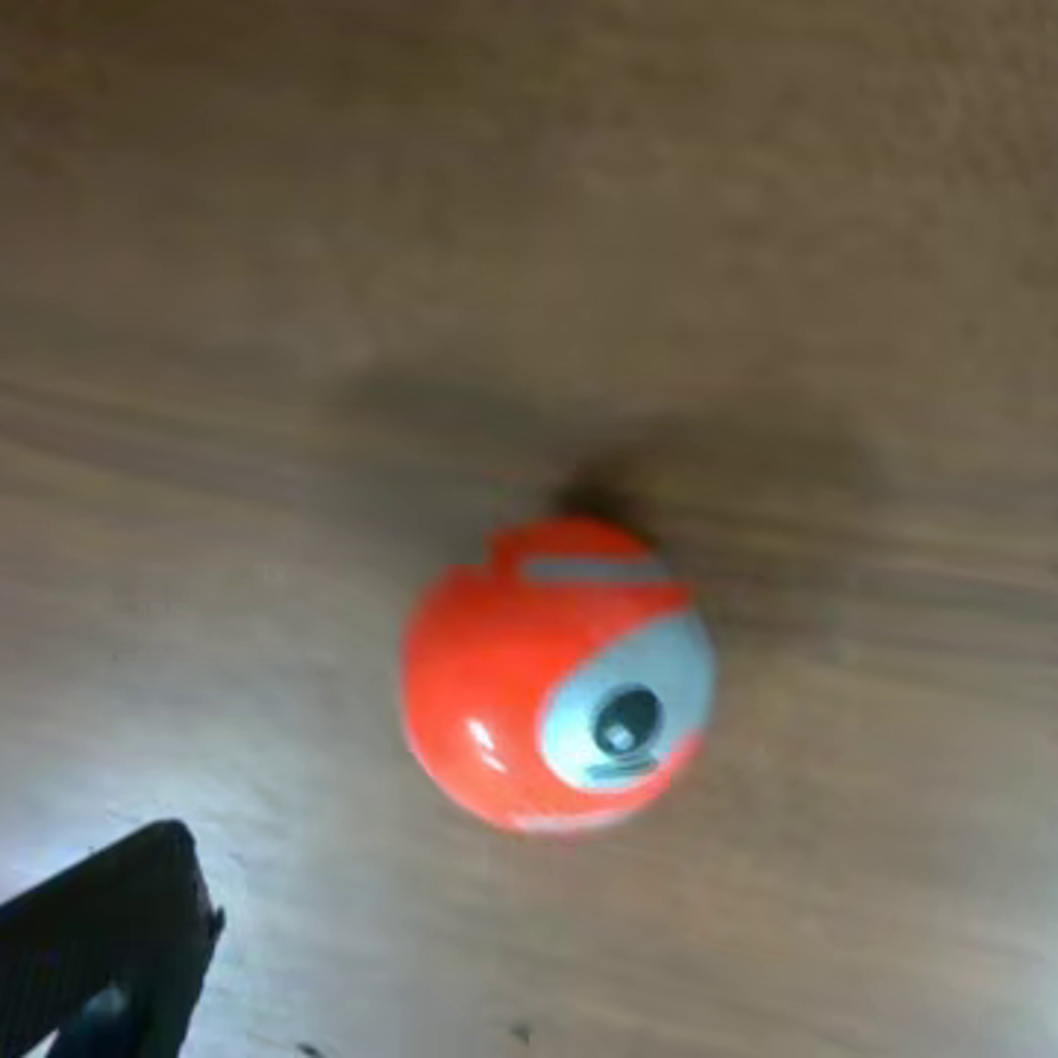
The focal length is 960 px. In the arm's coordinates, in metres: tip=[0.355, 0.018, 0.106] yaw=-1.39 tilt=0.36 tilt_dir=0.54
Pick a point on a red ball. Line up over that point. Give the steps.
Red ball: pixel (562, 659)
Spot straight below the gripper: (738, 618)
Offset right in the image ≈ -0.026 m
Offset up in the image ≈ 0.005 m (as if seen from straight overhead; perspective puts the point's pixel below the landing spot)
Image right, in the arm's axes = (cos(yaw), sin(yaw)) = (cos(-1.39), sin(-1.39)) = (0.180, -0.984)
Image up, in the arm's axes = (-sin(yaw), cos(yaw)) = (0.984, 0.180)
Move = offset right × image right + offset up × image up = -0.026 × (0.180, -0.984) + 0.005 × (0.984, 0.180) = (0.000, 0.026) m
Target = tip + move = (0.355, 0.018) + (0.000, 0.026) = (0.355, 0.044) m
Distance to move = √(0.000² + 0.026²) = 0.026 m
Already lined up (within 0.02 m)? 0.026 ≥ 0.02, so no
